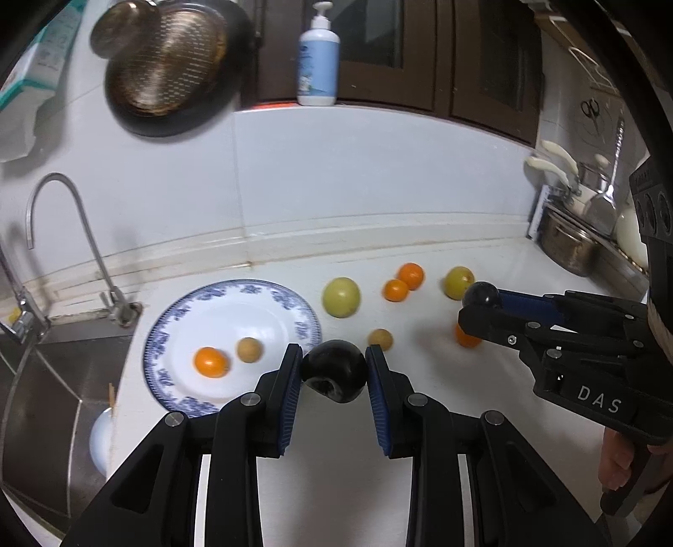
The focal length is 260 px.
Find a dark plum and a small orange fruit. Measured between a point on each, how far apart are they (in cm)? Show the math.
Dark plum: pixel (334, 370), depth ≈ 10.7 cm
Small orange fruit: pixel (211, 361), depth ≈ 23.1 cm
Difference across the image ≈ 12.9 cm
Depth difference = 23.1 - 10.7 = 12.4 cm
Total distance = √(difference across the image² + depth difference²) = √(12.9² + 12.4²) = 17.9 cm
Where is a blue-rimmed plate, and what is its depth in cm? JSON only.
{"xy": [303, 303], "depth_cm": 32.5}
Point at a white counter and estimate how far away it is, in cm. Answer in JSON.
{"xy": [336, 483], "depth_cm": 16.6}
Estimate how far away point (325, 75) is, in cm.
28.5
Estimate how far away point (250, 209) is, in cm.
37.7
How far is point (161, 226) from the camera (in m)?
0.344
